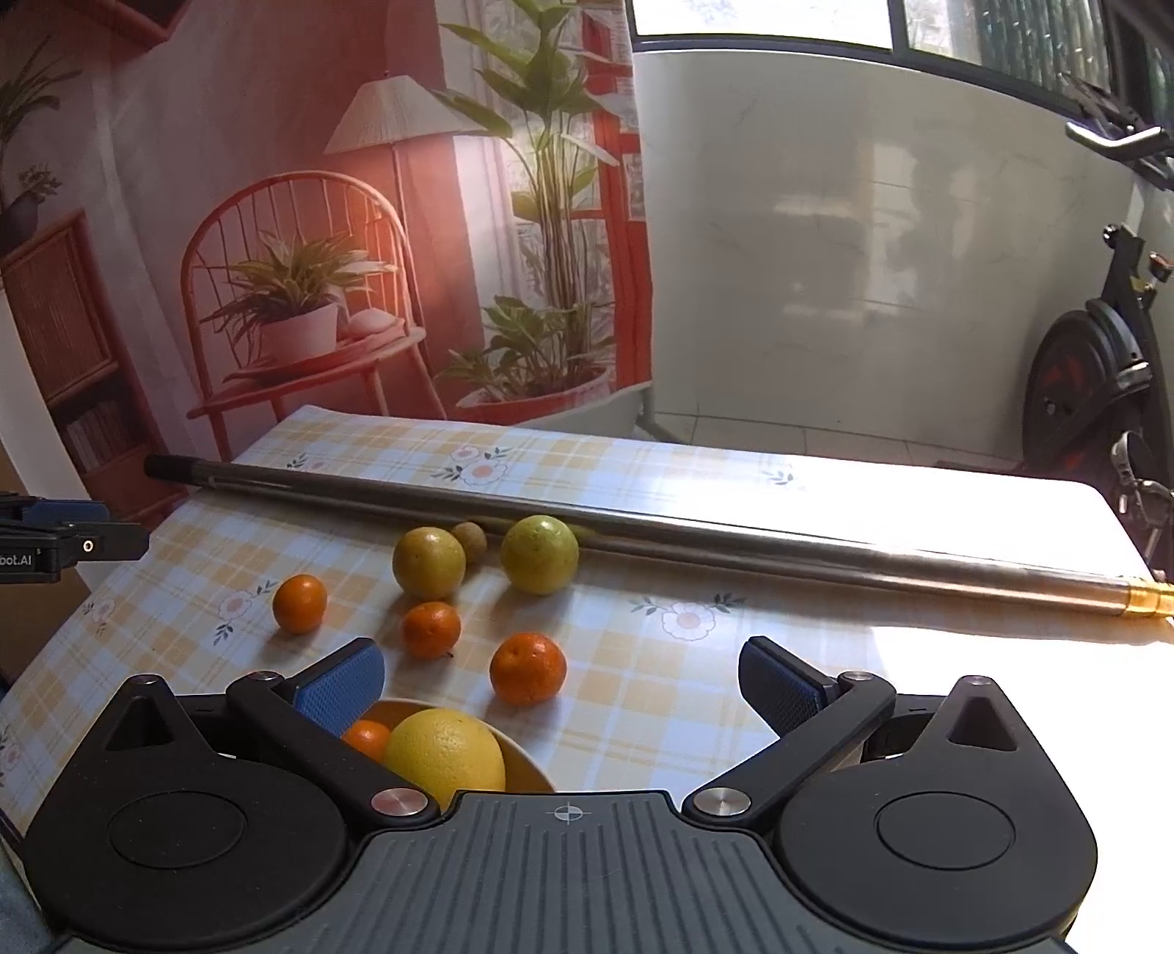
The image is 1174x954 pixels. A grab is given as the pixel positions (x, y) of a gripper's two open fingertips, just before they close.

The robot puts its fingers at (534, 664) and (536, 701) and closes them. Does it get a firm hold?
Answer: No

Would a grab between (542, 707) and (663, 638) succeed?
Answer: No

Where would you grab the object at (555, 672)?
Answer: [[475, 695], [586, 669]]

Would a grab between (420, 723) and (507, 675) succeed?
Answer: No

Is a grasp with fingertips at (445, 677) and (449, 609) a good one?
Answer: Yes

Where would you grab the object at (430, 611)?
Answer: [[396, 664], [474, 621]]

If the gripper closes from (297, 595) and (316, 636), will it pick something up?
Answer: Yes

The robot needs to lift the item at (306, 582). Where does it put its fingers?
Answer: [[265, 638], [347, 592]]

